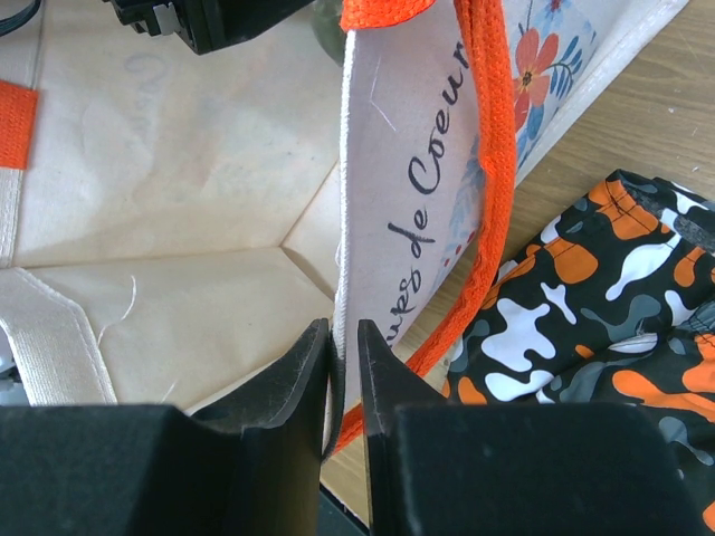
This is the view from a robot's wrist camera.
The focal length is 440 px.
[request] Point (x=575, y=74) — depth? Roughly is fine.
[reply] Roughly 25 centimetres from the viewpoint.
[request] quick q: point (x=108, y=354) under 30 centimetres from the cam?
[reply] Yep
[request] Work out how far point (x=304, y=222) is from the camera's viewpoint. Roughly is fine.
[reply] I'd say 40 centimetres.
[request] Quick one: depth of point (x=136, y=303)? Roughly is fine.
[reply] Point (x=136, y=303) sits about 25 centimetres away.
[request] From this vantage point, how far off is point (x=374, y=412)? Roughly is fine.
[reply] 7 centimetres.
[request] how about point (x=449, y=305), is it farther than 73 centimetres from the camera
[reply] Nope
